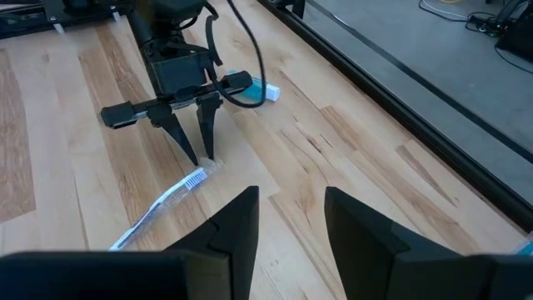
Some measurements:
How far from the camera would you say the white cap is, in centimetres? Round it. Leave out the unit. 42
